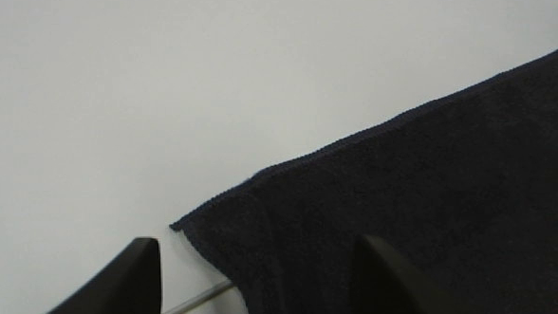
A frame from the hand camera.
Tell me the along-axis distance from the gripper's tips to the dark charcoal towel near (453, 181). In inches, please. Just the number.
3.6
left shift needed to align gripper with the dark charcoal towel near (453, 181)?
No.
